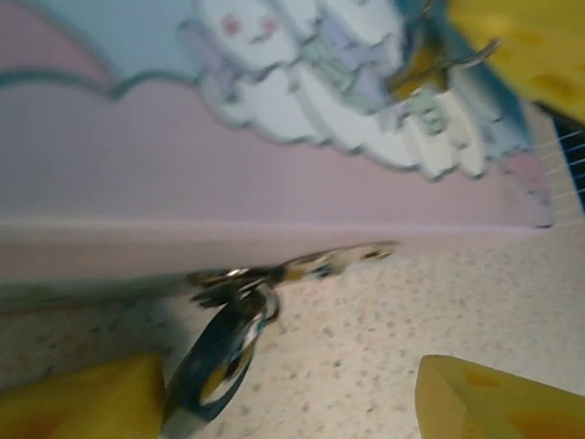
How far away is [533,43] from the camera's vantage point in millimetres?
74

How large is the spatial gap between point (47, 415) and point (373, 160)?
61mm

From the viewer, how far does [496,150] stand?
0.094 m

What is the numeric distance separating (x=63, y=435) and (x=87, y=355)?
4.0 centimetres

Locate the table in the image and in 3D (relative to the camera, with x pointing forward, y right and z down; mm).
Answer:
(379, 333), at (180, 33, 43)

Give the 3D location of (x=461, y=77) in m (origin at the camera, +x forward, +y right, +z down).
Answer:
(0.089, 0.032, -0.027)

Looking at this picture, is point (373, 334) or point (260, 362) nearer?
point (260, 362)

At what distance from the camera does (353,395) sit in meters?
0.159

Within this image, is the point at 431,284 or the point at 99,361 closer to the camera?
the point at 99,361

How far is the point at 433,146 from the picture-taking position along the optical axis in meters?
0.075

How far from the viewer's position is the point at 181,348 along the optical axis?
0.382ft

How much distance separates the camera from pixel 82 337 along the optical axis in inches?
3.92

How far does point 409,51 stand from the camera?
0.078 meters

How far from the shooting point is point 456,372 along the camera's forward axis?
82 mm

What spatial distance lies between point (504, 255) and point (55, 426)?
294mm

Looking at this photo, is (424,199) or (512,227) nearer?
(424,199)

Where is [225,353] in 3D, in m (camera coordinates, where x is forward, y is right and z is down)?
(0.084, -0.012, 0.024)

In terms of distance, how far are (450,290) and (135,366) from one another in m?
0.187
